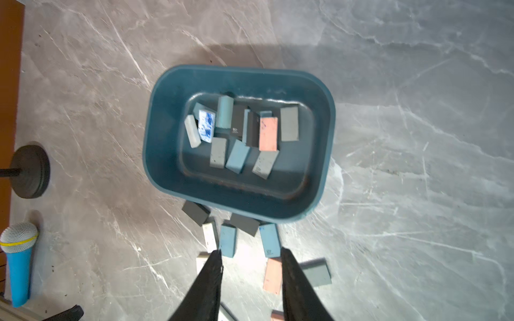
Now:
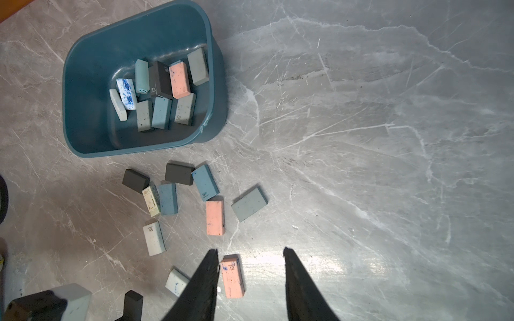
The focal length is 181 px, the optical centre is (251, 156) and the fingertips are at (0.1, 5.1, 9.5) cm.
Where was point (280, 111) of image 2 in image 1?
[366, 198]
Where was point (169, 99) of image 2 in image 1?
[250, 147]
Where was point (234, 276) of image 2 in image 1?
out of view
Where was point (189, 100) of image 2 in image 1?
[273, 156]
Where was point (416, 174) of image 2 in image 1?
[489, 307]
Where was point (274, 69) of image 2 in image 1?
[370, 155]
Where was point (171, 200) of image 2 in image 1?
[231, 243]
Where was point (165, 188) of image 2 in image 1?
[227, 230]
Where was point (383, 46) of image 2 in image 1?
[495, 175]
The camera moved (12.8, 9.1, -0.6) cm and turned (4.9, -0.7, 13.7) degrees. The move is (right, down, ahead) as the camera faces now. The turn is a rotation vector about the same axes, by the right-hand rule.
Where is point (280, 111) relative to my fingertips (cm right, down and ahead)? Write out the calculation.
In image 1: (366, 198)
Lens distortion: small
With the camera's turn undone = (366, 198) rotated by (-4.9, 0.7, -13.7) degrees = (380, 185)
Disparity in x = 380 - 280 = 100 px
Pixels from centre = 380 - 251 = 129 px
Depth = (focal length * move right - pixels from centre * move ahead) / disparity = (181 * 12.8 - 129 * (-0.6)) / 100 = (2316.8 - (-77.4)) / 100 = 2394.2 / 100 = 23.9 cm
Right of the camera ≈ 3.9 cm
Down from the camera ≈ -5.7 cm
Offset = (right, down, depth) - fingertips = (3.9, -5.7, 23.9) - (0.1, 5.1, 9.5) = (3.8, -10.8, 14.4) cm
If I closed now, would that point be between the fingertips? no
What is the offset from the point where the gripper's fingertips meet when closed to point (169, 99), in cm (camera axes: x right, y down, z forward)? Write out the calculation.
In image 1: (250, 147)
Lens distortion: small
With the camera's turn undone = (250, 147) rotated by (-4.9, 0.7, -13.7) degrees = (252, 163)
Disparity in x = 252 - 169 = 83 px
Pixels from centre = 252 - 251 = 1 px
Depth = (focal length * move right - pixels from centre * move ahead) / disparity = (181 * 12.8 - 1 * (-0.6)) / 83 = (2316.8 - (-0.6)) / 83 = 2317.4 / 83 = 27.9 cm
Right of the camera ≈ -12.8 cm
Down from the camera ≈ -8.2 cm
Offset = (right, down, depth) - fingertips = (-12.8, -8.2, 27.9) - (0.1, 5.1, 9.5) = (-12.9, -13.3, 18.4) cm
If I closed now, would that point be between the fingertips? no
